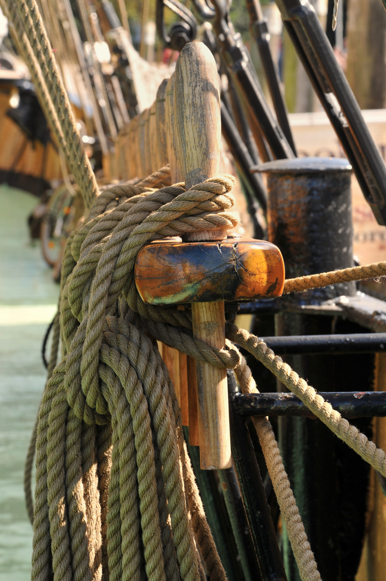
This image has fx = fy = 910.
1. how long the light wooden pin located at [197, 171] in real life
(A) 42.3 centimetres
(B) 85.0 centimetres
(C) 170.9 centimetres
A
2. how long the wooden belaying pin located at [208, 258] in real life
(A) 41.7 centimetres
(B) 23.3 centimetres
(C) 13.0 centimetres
A
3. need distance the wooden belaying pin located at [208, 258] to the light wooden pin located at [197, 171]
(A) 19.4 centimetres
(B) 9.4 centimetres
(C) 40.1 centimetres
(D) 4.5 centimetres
B
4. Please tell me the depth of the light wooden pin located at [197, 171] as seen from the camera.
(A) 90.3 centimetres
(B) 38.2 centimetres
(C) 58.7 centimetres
A
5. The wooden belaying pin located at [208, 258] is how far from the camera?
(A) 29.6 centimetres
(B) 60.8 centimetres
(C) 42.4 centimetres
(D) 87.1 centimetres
D
